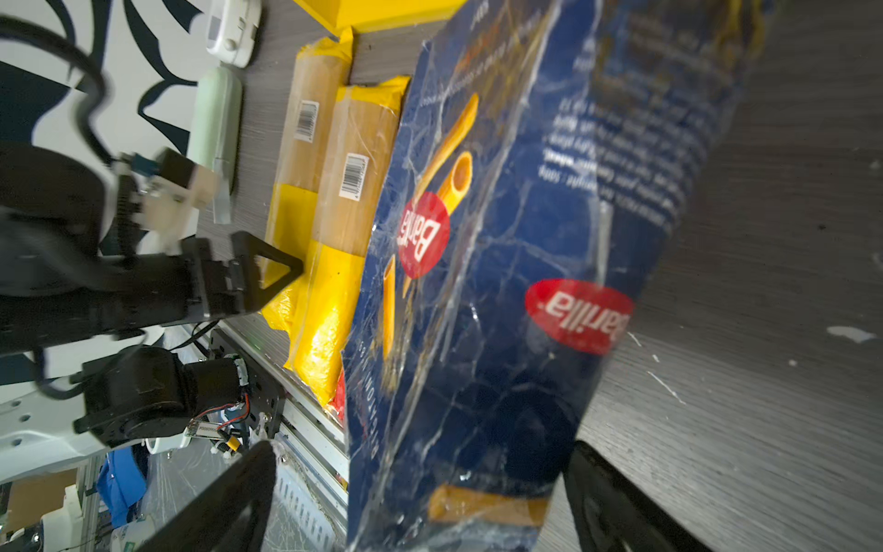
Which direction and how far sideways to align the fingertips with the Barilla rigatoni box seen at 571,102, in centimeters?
Should be 3.2 cm right.
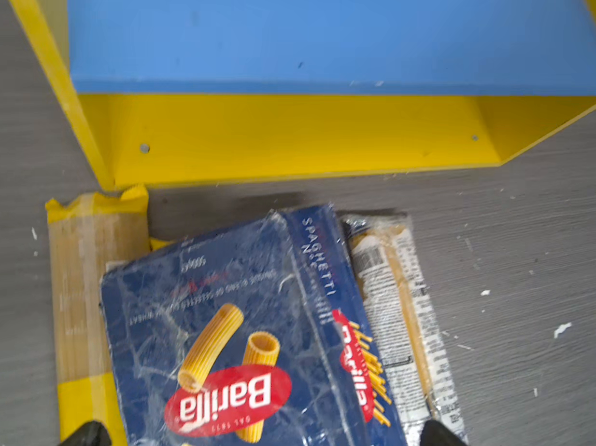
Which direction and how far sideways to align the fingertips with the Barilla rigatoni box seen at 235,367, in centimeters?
Should be 1.3 cm left.
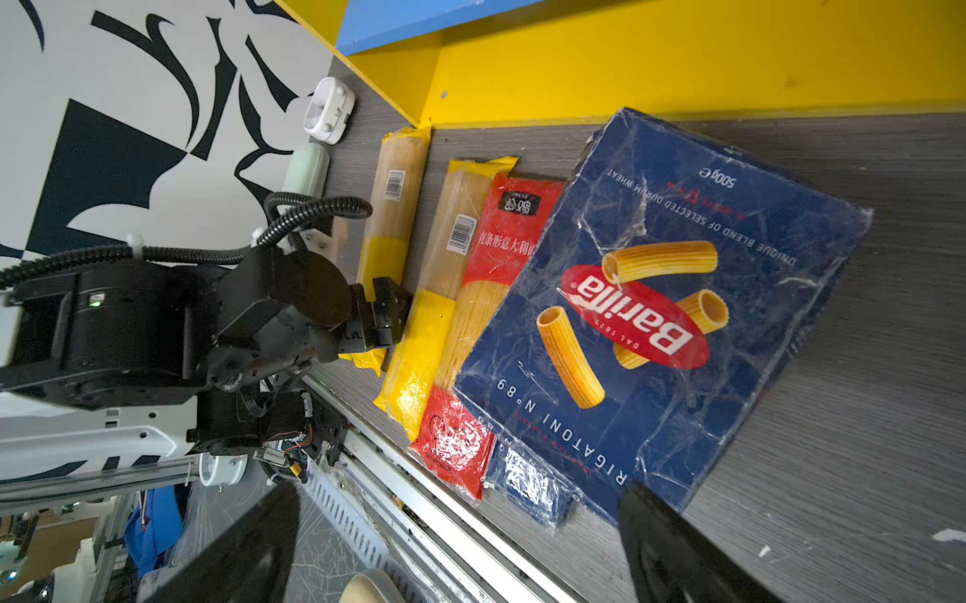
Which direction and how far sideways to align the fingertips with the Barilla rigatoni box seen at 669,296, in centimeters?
Should be 12.1 cm right.
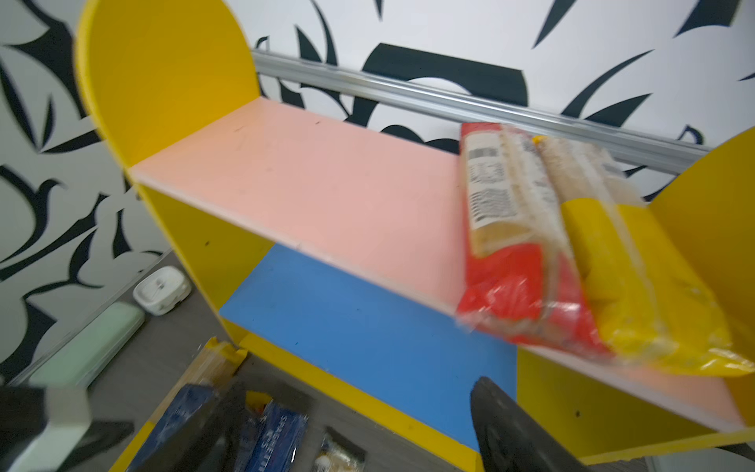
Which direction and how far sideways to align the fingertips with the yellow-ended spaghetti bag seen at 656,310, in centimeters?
Should be 17.5 cm right.
